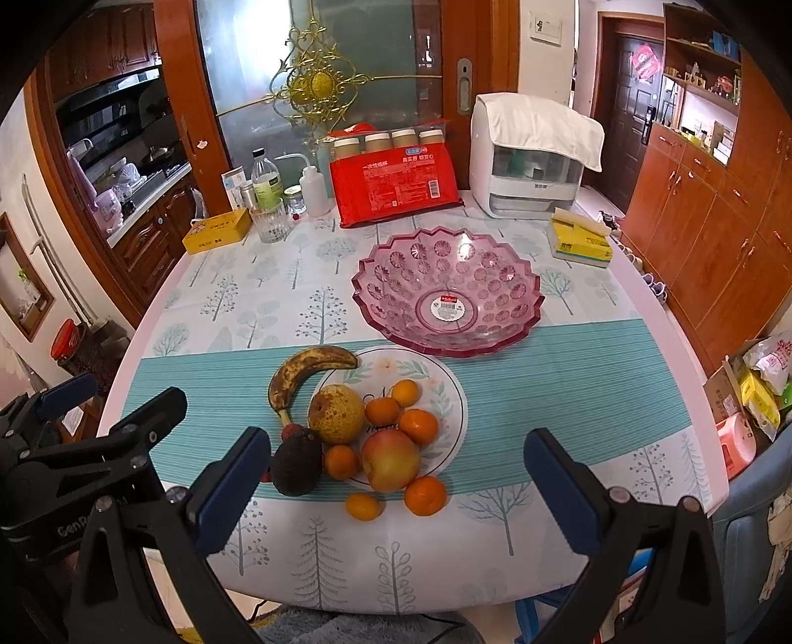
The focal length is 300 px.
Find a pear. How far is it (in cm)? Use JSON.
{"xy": [337, 414], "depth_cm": 31.6}
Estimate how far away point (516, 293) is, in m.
0.436
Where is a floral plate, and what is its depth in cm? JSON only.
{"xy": [448, 392], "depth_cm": 38.8}
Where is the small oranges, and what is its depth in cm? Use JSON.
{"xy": [419, 426], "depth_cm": 32.2}
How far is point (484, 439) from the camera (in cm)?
34.4
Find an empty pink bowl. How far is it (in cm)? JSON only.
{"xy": [448, 288], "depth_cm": 50.2}
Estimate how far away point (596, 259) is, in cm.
52.1
